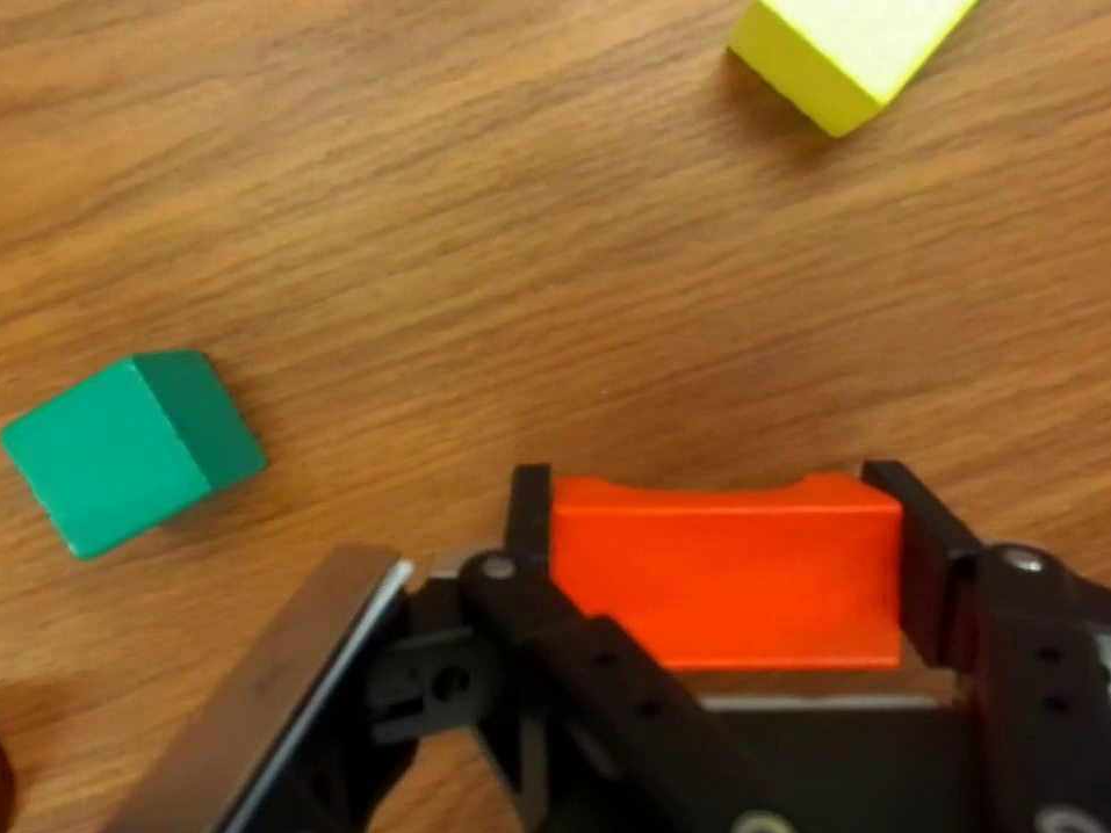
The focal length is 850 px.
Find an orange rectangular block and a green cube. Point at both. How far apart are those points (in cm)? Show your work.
Orange rectangular block: pixel (728, 580), depth ≈ 14.3 cm
Green cube: pixel (114, 460), depth ≈ 15.1 cm
Offset across the image ≈ 10.9 cm
Depth offset = 15.1 - 14.3 = 0.8 cm
Total distance = √(offset across the image² + depth offset²) = √(10.9² + 0.8²) = 10.9 cm
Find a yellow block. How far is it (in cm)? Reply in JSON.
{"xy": [844, 57], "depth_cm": 14.0}
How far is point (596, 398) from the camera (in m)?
0.178
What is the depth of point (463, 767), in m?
0.191
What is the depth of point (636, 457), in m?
0.180
